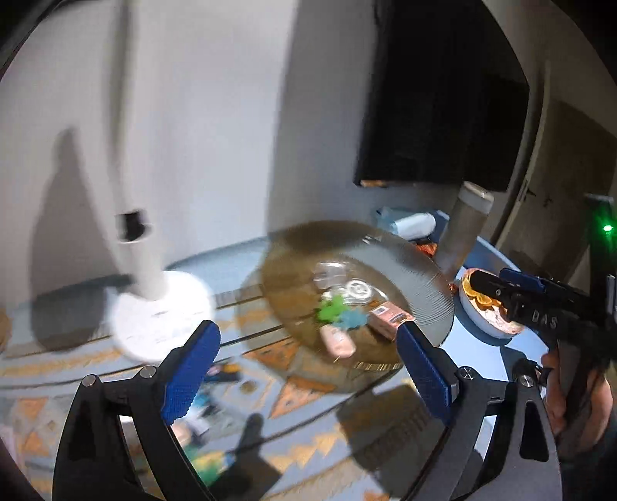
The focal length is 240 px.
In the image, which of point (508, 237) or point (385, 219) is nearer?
point (385, 219)

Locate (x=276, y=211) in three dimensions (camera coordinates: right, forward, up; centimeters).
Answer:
(-5.1, 40.4, 7.9)

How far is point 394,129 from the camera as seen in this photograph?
28.6 centimetres

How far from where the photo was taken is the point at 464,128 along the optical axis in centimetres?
35.2

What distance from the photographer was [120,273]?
30.7 centimetres

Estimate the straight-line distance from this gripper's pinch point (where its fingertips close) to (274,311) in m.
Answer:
0.123

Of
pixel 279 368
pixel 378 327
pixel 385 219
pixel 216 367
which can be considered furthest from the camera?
pixel 385 219

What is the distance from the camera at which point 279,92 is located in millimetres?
279

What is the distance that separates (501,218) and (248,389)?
1919 millimetres

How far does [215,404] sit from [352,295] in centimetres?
24.0

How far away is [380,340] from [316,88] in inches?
15.13

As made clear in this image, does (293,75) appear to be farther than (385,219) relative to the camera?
No

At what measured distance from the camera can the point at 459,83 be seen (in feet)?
0.889

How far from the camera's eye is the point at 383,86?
9.33 inches

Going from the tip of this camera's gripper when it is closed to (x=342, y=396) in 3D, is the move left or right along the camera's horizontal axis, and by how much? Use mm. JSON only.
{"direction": "right", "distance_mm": 42}

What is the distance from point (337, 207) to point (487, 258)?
37.0 centimetres

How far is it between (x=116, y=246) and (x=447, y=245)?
1.883 ft

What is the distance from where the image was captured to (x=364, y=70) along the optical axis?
305 millimetres

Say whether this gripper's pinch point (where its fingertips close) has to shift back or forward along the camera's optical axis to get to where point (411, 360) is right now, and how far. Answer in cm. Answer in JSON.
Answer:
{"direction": "back", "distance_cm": 3.8}

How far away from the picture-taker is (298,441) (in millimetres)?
188

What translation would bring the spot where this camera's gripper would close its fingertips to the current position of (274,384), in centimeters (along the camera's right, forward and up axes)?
(-3.5, 10.9, -10.9)

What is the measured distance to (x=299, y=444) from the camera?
18.5cm

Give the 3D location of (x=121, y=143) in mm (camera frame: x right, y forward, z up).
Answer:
(-186, 164, 115)

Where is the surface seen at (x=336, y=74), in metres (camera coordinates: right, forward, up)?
(0.048, 0.293, 0.292)

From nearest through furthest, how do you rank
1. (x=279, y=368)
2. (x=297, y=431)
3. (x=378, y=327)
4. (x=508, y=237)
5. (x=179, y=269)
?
1. (x=297, y=431)
2. (x=279, y=368)
3. (x=378, y=327)
4. (x=179, y=269)
5. (x=508, y=237)

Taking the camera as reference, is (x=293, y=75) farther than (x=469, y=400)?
Yes

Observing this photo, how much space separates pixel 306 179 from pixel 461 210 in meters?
0.282
